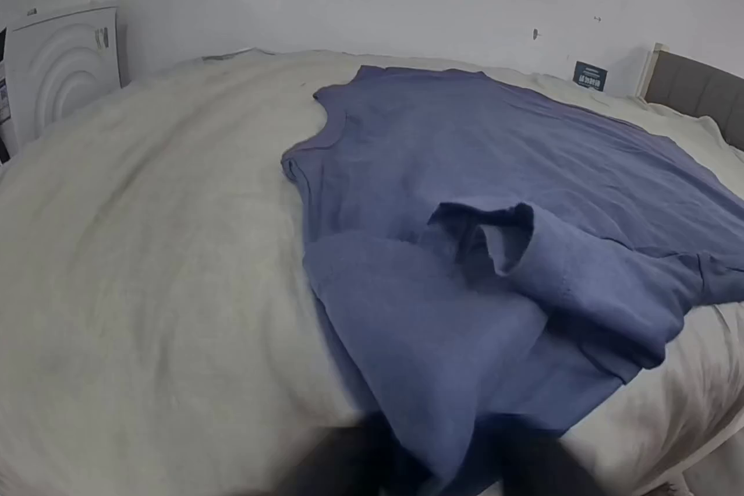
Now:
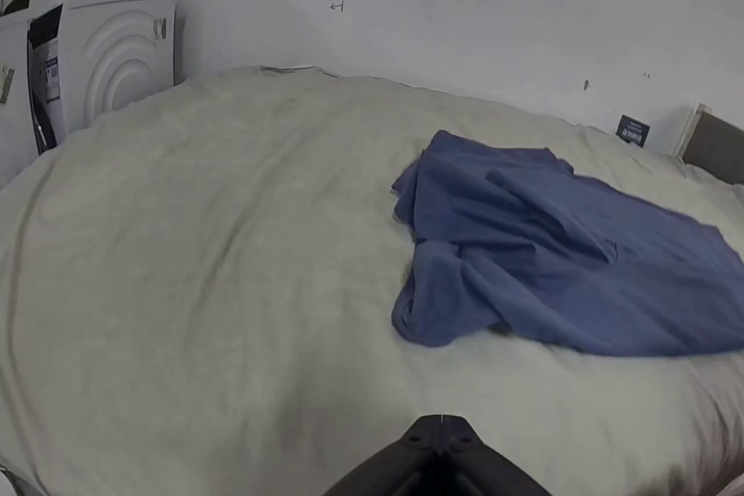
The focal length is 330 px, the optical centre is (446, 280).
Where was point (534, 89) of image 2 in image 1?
[482, 44]
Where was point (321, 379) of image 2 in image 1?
[180, 278]
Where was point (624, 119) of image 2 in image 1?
[580, 65]
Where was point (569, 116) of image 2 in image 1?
[521, 66]
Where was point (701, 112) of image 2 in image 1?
[659, 51]
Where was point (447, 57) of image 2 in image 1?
[388, 21]
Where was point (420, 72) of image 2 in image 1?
[362, 40]
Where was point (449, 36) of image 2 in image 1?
[388, 1]
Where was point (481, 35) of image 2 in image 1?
out of view
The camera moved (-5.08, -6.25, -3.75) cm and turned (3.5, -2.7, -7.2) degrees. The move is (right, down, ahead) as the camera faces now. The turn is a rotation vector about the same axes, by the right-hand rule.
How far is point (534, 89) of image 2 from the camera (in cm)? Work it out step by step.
Match in image 1: (482, 44)
Lens distortion: too large to triangulate
Depth ≈ 110.4 cm
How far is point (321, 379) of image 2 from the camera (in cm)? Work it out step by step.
Match in image 1: (180, 278)
Lens distortion: too large to triangulate
Depth ≈ 16.6 cm
